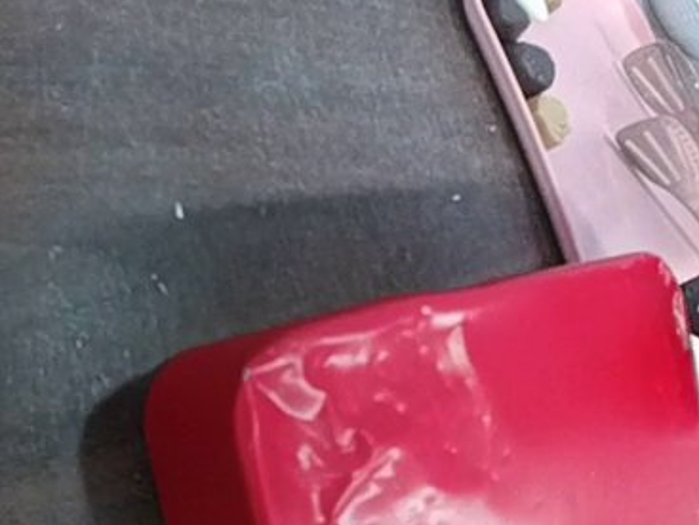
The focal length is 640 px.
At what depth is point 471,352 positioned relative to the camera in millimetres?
148

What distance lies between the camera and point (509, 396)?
6.03 inches

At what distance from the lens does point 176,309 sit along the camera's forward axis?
0.175 meters

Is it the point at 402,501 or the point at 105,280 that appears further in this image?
the point at 105,280

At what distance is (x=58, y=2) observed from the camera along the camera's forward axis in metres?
0.171

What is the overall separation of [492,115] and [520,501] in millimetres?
190

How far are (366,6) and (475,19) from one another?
6.1cm

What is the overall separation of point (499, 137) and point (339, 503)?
0.690ft

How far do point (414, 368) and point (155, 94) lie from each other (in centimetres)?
11.5

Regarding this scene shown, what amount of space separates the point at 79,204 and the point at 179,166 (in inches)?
1.35

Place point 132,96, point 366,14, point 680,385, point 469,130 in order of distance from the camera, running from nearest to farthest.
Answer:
point 132,96
point 680,385
point 366,14
point 469,130

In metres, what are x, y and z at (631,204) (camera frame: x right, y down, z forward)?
(0.166, -0.036, 0.355)

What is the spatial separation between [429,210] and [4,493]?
7.03 inches

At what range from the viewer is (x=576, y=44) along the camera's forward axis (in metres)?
0.359

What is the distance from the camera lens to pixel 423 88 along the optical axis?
0.263m

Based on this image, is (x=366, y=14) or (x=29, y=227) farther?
(x=366, y=14)

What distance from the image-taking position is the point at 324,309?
0.679 ft

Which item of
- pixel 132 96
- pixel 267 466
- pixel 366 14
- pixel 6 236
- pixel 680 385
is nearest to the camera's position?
pixel 267 466

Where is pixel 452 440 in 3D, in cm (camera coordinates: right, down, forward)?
(2.4, 4.0, 14.0)

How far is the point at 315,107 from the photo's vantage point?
0.734 ft

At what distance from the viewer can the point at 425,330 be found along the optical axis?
0.464ft

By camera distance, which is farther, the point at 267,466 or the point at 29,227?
the point at 29,227

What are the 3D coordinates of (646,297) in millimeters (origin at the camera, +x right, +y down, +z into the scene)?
(102, 11, 204)
